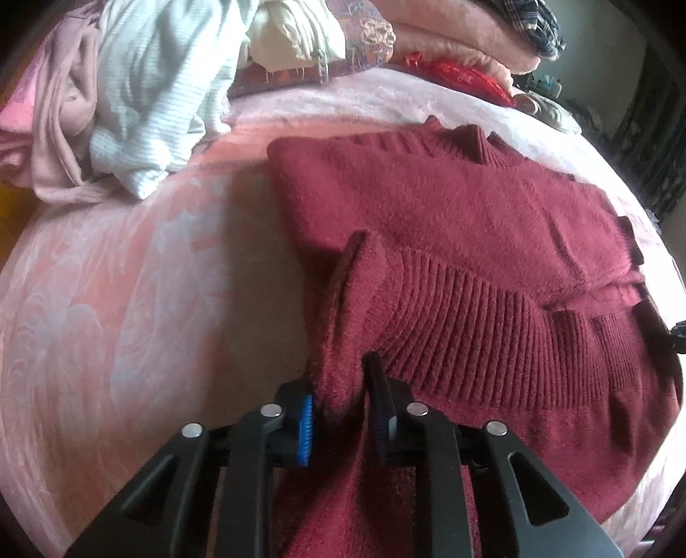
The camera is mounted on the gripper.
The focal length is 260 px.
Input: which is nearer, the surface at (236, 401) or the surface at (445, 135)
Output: the surface at (236, 401)
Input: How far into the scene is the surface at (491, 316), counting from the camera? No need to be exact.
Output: about 135 mm
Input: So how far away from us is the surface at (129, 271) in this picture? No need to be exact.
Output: about 169 mm
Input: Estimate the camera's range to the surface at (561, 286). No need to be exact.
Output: about 153 mm
